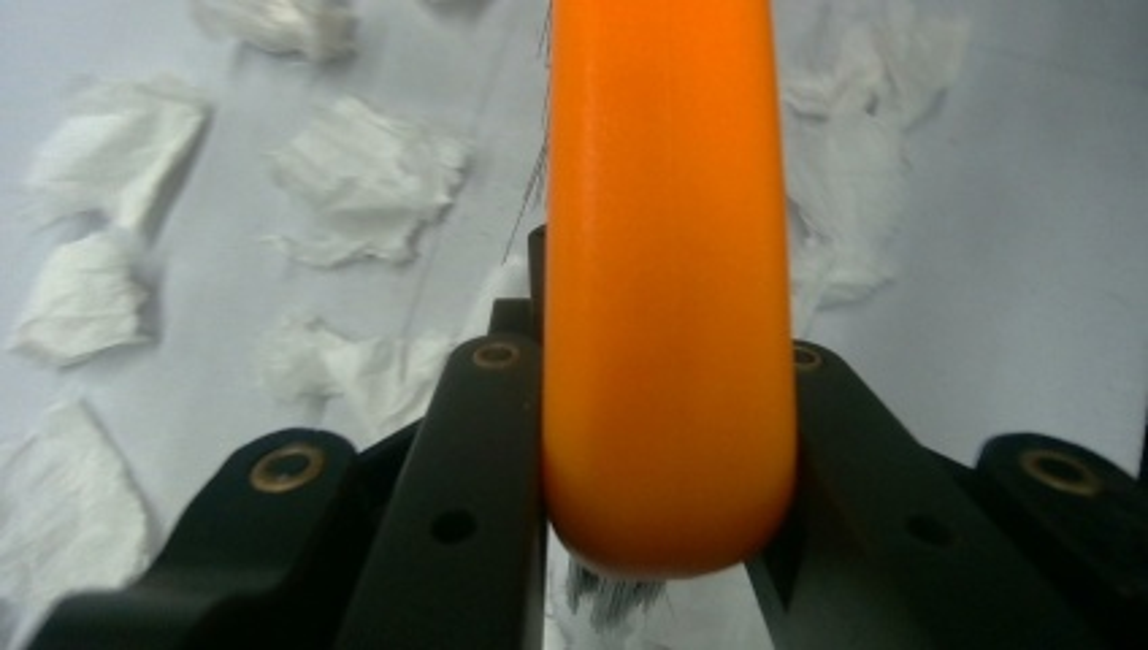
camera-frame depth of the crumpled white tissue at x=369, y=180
171 millimeters

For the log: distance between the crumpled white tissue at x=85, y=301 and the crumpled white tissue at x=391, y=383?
87 millimeters

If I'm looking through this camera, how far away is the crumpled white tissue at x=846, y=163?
161 millimeters

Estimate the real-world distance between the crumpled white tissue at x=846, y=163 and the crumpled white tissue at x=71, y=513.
235 millimeters

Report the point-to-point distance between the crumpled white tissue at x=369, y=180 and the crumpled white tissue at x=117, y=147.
76 millimeters

